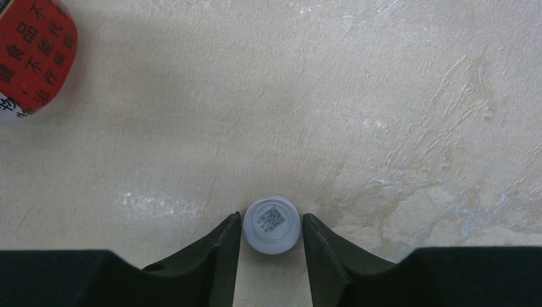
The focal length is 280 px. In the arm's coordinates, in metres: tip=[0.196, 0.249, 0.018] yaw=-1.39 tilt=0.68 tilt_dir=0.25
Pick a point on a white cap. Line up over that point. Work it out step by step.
White cap: pixel (271, 222)
Spot straight below the gripper: (271, 223)
Error right in the picture ≈ 0.000 m
Error up in the picture ≈ 0.001 m
Picture right, in the arm's axes = (cos(yaw), sin(yaw)) = (cos(-1.39), sin(-1.39)) = (0.180, -0.984)
Picture up, in the arm's axes = (-sin(yaw), cos(yaw)) = (0.984, 0.180)
Move = error right × picture right + error up × picture up = 0.000 × (0.180, -0.984) + 0.001 × (0.984, 0.180) = (0.001, 0.000) m
New position = tip + move = (0.196, 0.249) + (0.001, 0.000) = (0.197, 0.249) m
Length of the move = √(0.001² + 0.000²) = 0.001 m
Already lined up (within 0.02 m)? 0.001 < 0.02, so yes
